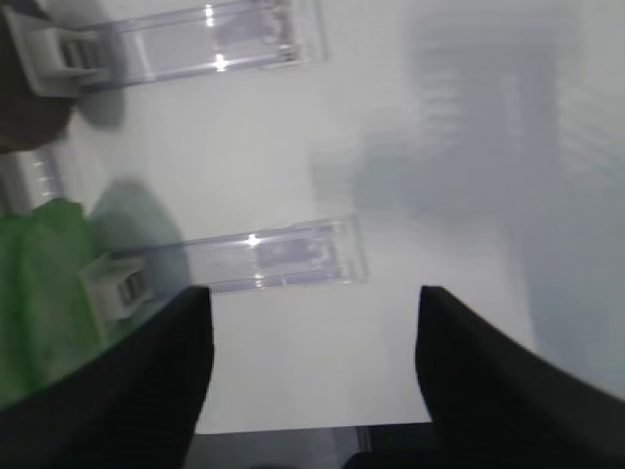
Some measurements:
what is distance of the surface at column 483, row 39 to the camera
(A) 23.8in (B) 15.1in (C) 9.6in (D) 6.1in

C

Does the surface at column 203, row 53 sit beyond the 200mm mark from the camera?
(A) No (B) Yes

B

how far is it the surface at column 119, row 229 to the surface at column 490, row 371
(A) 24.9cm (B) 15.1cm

A

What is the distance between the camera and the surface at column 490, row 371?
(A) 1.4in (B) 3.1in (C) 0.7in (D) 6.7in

B

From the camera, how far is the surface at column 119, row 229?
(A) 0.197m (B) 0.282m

B

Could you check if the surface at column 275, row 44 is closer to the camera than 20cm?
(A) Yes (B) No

B

